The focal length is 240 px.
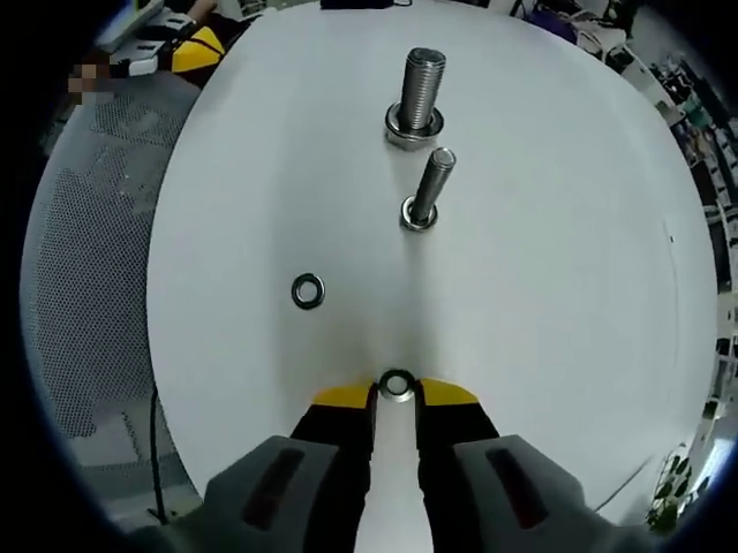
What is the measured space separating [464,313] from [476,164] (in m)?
0.098

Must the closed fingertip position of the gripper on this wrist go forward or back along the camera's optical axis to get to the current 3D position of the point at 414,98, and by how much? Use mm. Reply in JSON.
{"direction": "back", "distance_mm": 24}

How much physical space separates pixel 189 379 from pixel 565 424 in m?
0.272

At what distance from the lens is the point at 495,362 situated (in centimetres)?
12.3

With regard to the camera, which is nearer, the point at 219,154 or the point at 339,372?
the point at 339,372

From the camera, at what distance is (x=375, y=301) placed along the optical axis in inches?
5.02

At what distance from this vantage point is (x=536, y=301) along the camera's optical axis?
129mm

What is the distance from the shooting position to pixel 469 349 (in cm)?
12.4

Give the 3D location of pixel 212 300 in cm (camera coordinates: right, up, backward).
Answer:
(-10.7, -1.6, -12.6)

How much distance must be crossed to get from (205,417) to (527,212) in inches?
10.30

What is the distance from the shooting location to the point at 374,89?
0.152 m

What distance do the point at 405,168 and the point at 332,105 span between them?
0.266 feet

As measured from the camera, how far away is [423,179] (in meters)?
0.093

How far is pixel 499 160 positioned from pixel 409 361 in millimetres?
144

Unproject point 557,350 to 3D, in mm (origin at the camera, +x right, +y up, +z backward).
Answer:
(115, -50, -124)

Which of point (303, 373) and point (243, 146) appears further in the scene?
point (243, 146)

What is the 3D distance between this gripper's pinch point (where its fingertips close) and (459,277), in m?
0.063

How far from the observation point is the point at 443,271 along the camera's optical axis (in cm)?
13.1

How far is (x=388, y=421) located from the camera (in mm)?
118

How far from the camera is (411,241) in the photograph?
0.133 m

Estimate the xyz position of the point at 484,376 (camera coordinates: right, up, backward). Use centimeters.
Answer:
(5.9, -5.8, -12.2)

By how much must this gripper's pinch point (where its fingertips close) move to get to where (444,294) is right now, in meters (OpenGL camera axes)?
(0.022, 0.045, -0.001)

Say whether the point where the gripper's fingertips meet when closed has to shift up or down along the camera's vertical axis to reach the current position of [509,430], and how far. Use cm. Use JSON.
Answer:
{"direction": "down", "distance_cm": 4.4}

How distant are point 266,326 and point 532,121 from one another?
0.257 metres
